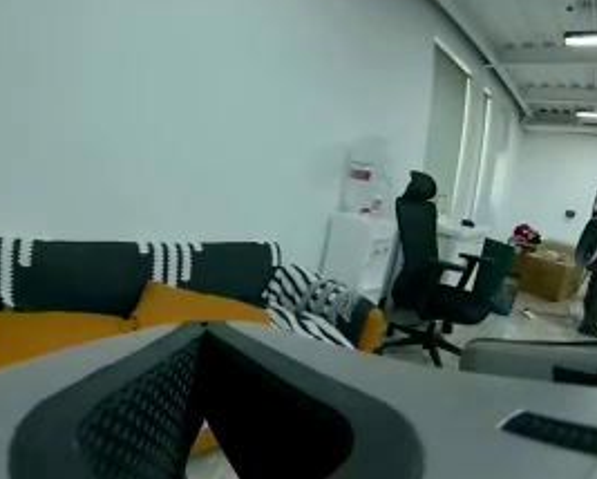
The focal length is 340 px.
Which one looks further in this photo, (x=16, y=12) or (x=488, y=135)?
(x=488, y=135)

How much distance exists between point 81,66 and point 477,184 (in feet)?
15.08

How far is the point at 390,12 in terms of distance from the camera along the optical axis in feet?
7.22

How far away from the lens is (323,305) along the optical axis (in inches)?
62.60

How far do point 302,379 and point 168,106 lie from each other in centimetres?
136.9

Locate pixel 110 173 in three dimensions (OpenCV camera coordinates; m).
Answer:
(-0.706, -0.233, 1.129)

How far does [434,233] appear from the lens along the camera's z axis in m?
2.44

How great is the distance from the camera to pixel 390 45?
2256 millimetres

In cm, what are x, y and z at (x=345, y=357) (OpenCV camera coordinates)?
(1.4, 3.3, 9.9)

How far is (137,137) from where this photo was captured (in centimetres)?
116.4

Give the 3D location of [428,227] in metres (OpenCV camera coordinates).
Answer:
(0.886, -0.064, 2.384)

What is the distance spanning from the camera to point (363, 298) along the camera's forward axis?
1.54m

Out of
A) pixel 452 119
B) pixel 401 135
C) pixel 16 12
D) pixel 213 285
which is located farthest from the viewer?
pixel 452 119

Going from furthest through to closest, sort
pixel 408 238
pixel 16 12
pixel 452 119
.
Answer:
pixel 452 119 > pixel 408 238 > pixel 16 12

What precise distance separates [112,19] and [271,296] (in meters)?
1.47

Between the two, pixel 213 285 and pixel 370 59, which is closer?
pixel 213 285

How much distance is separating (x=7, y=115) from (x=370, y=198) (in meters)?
1.85

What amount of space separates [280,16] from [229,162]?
2.693 feet

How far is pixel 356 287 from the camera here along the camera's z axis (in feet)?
6.67

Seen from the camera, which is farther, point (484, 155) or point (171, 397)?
point (484, 155)

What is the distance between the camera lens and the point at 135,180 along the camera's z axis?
121.0cm

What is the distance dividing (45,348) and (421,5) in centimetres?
339.1

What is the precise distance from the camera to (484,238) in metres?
3.38
